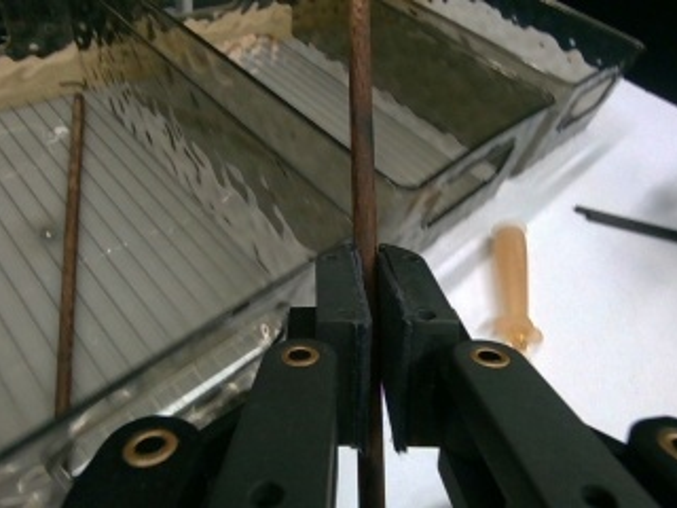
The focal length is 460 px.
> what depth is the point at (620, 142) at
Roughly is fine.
roughly 421 mm
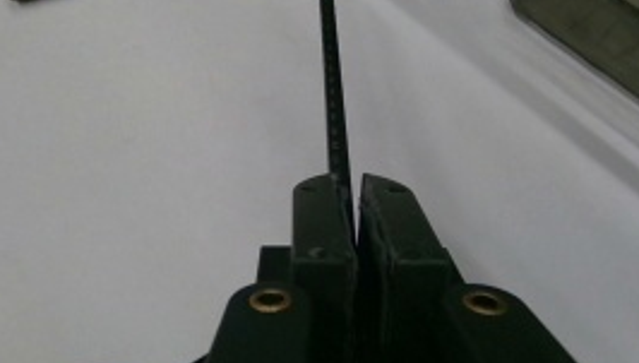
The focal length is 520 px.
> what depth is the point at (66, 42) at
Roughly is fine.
roughly 229 mm
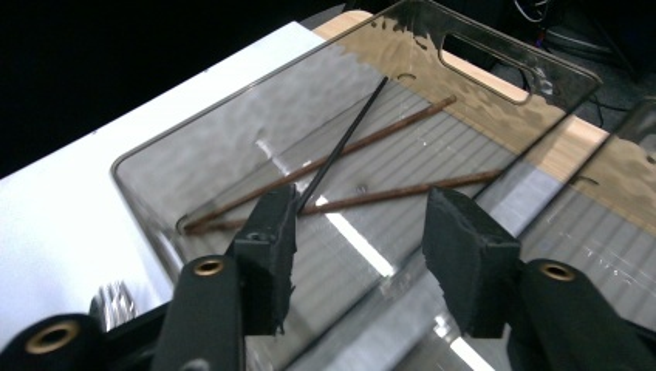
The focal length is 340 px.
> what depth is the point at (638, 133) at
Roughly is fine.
roughly 204 mm
